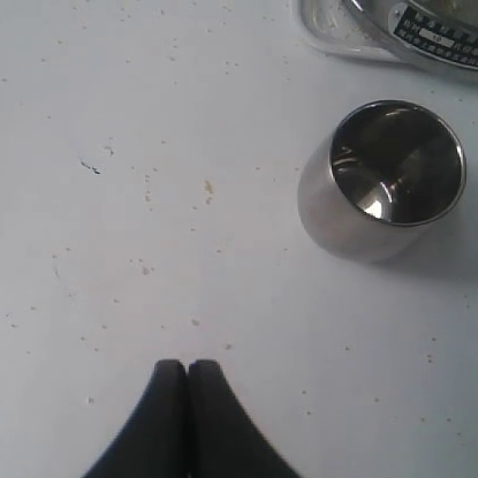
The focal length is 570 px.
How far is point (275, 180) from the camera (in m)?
0.349
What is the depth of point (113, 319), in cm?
32.0
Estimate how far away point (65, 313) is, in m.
0.320
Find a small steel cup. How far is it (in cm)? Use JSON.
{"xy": [385, 175], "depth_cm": 33.1}
